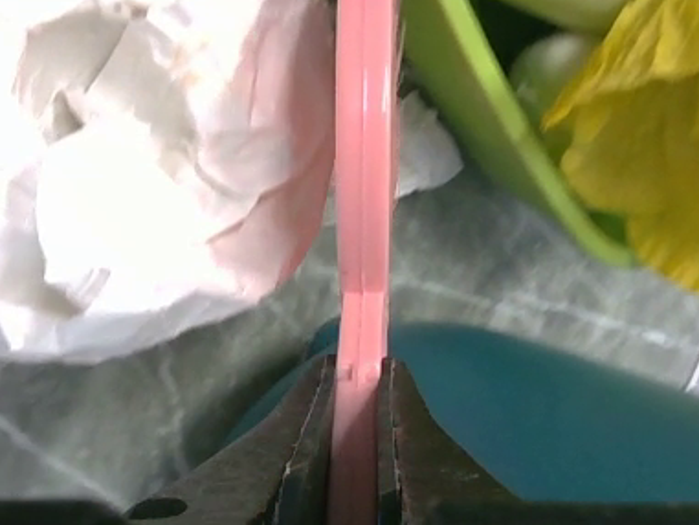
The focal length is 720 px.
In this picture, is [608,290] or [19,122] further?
[608,290]

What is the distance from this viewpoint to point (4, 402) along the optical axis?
0.253 m

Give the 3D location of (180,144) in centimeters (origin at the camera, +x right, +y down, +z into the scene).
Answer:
(-3.5, -2.5, 15.4)

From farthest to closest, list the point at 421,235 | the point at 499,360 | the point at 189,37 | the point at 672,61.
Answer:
the point at 421,235
the point at 499,360
the point at 672,61
the point at 189,37

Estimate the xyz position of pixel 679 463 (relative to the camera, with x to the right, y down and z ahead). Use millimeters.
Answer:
(80, 49, 169)

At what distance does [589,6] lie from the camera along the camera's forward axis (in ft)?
0.832

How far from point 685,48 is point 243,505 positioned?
0.542 feet

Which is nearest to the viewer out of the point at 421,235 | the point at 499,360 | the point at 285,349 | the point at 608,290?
the point at 499,360

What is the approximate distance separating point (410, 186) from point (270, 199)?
0.144m

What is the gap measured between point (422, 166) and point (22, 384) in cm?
17.0

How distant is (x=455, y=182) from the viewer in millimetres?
334

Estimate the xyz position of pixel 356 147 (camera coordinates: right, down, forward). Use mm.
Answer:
(1, -20, 128)

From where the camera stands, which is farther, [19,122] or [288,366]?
[288,366]

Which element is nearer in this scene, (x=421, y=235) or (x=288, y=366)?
(x=288, y=366)

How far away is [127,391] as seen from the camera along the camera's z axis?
27.4 centimetres

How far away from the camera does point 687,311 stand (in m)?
0.455

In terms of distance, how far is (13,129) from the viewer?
13.5cm

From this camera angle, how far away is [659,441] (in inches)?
7.04

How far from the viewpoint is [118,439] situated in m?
0.276

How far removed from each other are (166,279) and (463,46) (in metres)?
0.133

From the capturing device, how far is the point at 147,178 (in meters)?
0.144

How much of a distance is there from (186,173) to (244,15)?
3.4cm
